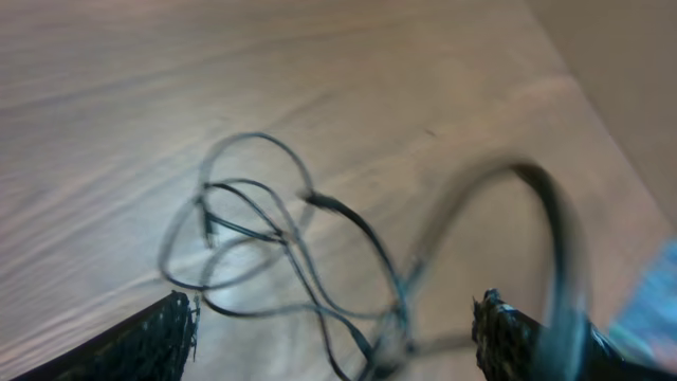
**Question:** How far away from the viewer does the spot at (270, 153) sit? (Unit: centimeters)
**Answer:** I'd say 43.1 centimeters.

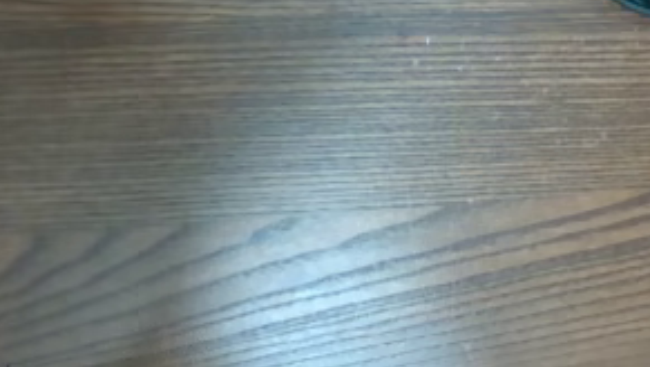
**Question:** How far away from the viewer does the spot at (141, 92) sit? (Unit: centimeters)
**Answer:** I'd say 30.4 centimeters.

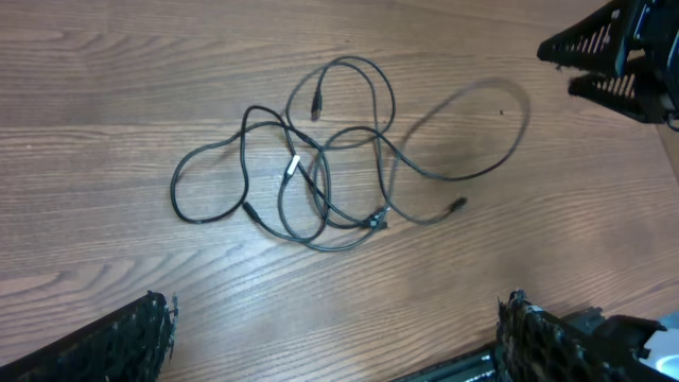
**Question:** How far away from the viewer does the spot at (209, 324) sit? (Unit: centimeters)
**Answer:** I'd say 38.5 centimeters.

